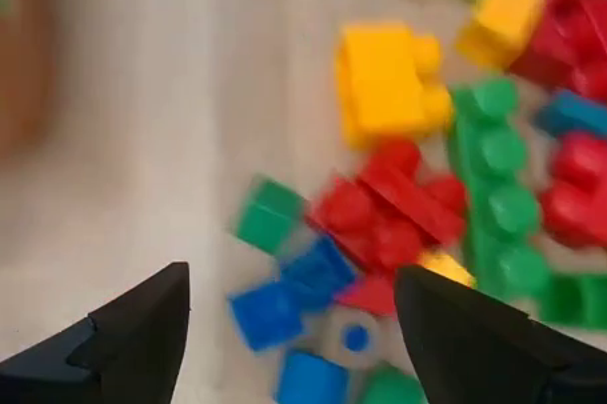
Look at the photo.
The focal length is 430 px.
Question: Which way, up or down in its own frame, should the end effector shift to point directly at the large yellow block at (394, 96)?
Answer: up

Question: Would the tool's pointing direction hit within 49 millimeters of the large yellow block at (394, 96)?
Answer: no

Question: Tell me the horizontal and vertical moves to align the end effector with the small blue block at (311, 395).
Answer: 17 millimeters right / 106 millimeters down

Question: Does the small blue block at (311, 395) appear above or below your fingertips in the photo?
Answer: below

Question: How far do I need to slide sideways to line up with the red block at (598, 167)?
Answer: 180 millimeters right

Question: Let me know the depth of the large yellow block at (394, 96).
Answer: about 238 millimeters

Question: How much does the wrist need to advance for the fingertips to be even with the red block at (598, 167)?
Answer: about 138 millimeters

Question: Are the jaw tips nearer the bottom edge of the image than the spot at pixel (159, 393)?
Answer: no

